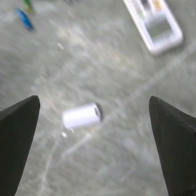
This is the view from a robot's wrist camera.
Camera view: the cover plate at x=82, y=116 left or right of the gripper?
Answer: Left
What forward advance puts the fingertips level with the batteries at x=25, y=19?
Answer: 21.0 centimetres
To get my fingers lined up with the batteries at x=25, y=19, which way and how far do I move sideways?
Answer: Left 12.7 centimetres
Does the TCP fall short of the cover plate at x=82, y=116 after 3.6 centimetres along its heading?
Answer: Yes
